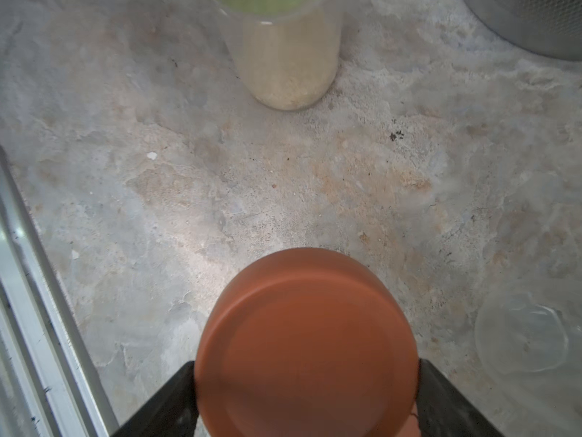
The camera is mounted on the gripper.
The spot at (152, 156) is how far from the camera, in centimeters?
approx. 23.8 centimeters

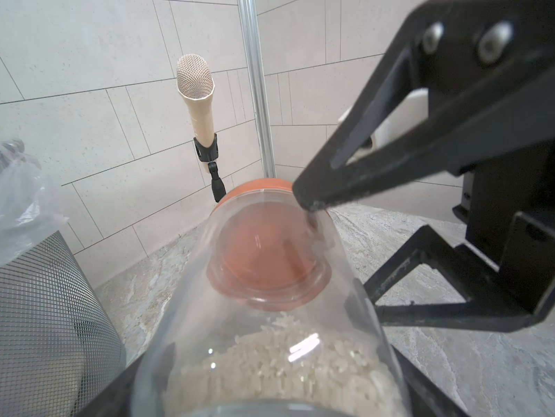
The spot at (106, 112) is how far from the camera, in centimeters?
approx. 46.3 centimeters

